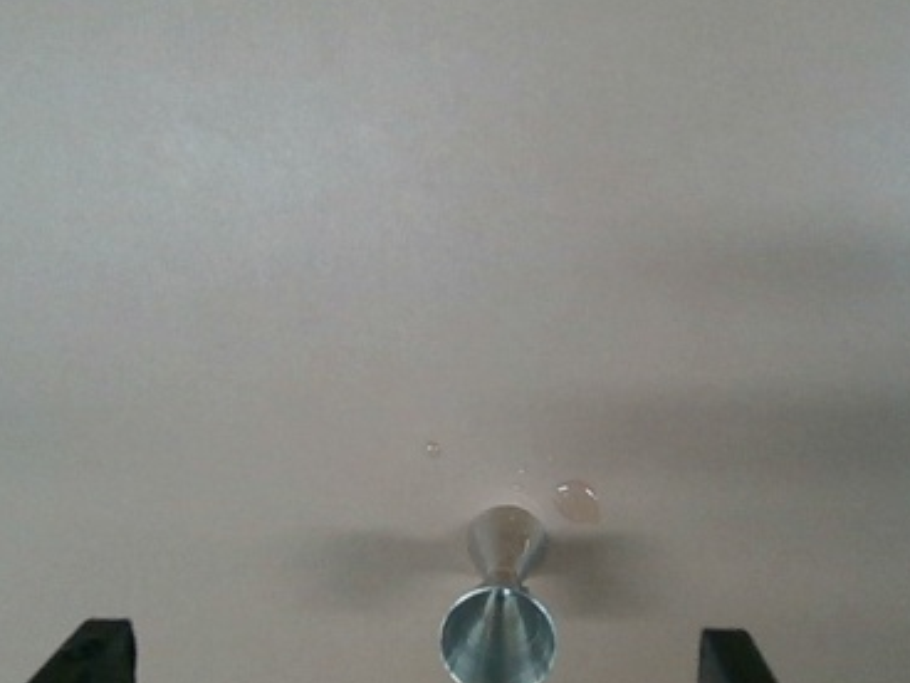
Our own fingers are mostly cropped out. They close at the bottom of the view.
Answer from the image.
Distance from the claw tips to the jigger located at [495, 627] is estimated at 25.0 cm.
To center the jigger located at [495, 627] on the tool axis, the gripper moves 1.8 cm right and 9.1 cm down.
